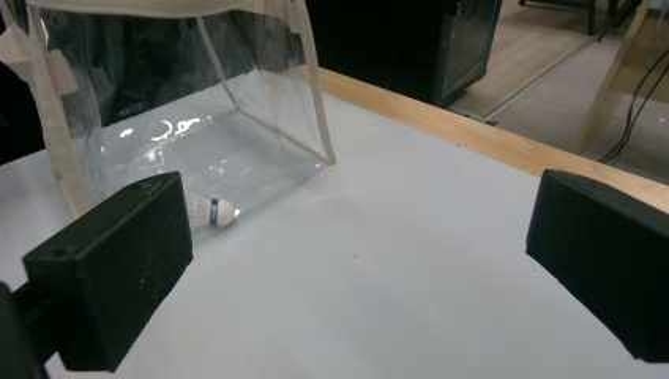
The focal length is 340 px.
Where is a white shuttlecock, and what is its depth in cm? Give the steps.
Pixel: (212, 212)
Edges: (211, 199), (213, 226)
Apparent span = √((213 - 211)² + (226 - 199)²) = 27 px
Actual span ≈ 2.5 cm
Depth = focal length · actual span / apparent span = 340 · 2.5 / 27 = 31.5 cm
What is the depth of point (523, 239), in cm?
30.0
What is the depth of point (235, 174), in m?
0.392
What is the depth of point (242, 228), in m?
0.330
